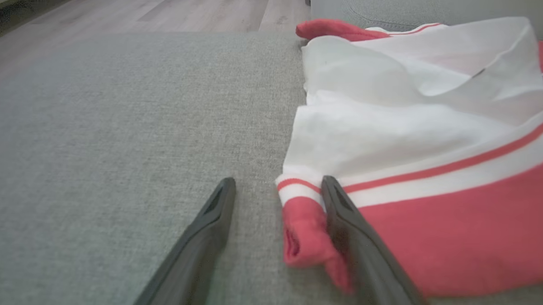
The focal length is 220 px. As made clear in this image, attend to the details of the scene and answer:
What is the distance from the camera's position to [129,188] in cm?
10.2

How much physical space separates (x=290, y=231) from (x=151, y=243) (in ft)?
0.180

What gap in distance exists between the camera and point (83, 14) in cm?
138.9

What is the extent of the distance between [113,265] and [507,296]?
0.144 m

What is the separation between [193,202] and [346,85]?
0.102 metres

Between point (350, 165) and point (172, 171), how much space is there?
0.279ft

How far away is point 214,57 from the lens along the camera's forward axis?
0.194 metres

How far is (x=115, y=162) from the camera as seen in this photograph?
11.4 centimetres

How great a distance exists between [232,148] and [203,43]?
0.159 meters

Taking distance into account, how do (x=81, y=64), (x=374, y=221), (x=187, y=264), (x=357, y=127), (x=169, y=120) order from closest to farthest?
(x=187, y=264) → (x=374, y=221) → (x=357, y=127) → (x=169, y=120) → (x=81, y=64)

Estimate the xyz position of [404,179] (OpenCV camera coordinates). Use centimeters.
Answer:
(6.0, 1.2, 9.6)

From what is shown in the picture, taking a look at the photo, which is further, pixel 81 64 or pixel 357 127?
pixel 81 64

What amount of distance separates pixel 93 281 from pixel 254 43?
0.699 feet

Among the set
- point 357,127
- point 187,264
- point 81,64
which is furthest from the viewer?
point 81,64

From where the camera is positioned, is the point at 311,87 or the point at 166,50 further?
the point at 166,50

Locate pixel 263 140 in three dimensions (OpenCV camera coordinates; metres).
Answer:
(-0.004, -0.006, 0.119)

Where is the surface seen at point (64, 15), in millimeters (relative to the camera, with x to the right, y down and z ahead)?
(-1307, -870, 1395)

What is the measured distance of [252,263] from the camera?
0.079 metres

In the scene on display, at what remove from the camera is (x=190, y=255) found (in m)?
0.064

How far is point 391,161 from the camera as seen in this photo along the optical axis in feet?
0.329

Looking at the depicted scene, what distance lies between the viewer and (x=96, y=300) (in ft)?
0.239

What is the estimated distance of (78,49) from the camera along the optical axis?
23.8 centimetres

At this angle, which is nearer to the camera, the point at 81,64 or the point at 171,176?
the point at 171,176
